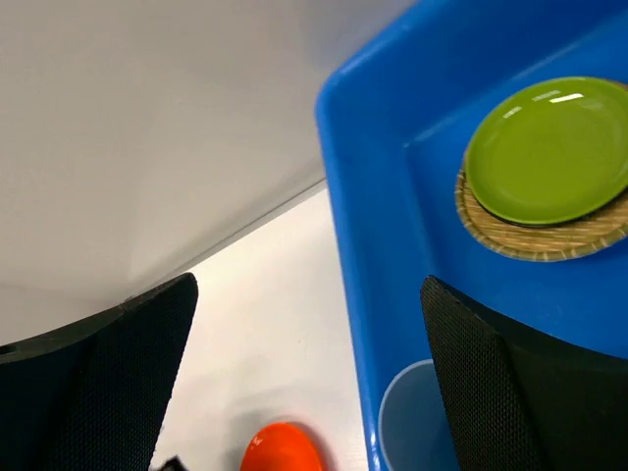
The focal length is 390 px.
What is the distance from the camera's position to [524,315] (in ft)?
1.210

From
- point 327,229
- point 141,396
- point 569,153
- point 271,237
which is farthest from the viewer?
point 271,237

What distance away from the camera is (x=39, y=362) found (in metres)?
0.068

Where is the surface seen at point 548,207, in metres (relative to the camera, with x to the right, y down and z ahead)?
(0.205, -0.023, 0.348)

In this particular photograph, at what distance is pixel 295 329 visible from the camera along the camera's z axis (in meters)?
0.555

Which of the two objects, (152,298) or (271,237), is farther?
(271,237)

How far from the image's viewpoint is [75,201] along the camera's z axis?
1.999 ft

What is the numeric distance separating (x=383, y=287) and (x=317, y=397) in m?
0.221

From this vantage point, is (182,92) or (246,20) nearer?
(246,20)

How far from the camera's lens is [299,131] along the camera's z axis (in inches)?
21.54

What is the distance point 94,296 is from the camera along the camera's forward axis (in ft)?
3.029

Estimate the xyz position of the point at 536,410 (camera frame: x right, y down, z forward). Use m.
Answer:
(0.038, 0.032, 0.068)

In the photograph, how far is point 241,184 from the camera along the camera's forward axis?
24.87 inches

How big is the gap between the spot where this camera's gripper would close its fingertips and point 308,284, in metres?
0.424

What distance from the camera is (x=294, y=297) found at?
577 millimetres

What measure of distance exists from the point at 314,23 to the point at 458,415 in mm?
416

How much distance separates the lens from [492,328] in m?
0.090

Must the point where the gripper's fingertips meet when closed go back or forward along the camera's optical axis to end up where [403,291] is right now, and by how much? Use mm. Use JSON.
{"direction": "forward", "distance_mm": 229}

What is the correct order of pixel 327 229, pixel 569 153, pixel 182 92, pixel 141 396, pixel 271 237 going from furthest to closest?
pixel 271 237
pixel 327 229
pixel 182 92
pixel 569 153
pixel 141 396

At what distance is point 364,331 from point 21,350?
10.32 inches

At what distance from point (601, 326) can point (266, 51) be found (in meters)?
0.430

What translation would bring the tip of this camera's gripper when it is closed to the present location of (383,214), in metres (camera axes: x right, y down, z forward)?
(0.071, -0.039, 0.268)

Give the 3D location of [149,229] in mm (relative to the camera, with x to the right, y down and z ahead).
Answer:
(-317, -7, 703)

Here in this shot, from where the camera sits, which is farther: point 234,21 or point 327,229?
point 327,229

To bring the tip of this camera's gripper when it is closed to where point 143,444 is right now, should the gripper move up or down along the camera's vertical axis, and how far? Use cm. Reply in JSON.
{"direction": "down", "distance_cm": 4.0}

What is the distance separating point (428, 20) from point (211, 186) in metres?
0.397
